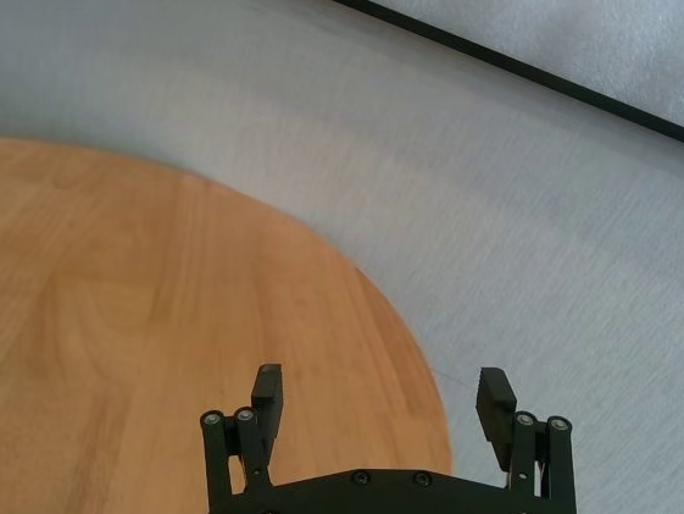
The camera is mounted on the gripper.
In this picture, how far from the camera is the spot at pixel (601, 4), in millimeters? About 394 mm.
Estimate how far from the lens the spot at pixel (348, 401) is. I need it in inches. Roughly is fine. About 14 in from the camera.
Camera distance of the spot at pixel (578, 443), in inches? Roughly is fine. Looks like 24 in.
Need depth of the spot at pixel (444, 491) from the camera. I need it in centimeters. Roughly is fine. 11 cm.
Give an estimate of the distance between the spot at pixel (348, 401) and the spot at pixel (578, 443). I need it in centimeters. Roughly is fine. Approximately 40 cm.
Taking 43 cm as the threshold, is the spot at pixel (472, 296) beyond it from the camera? yes
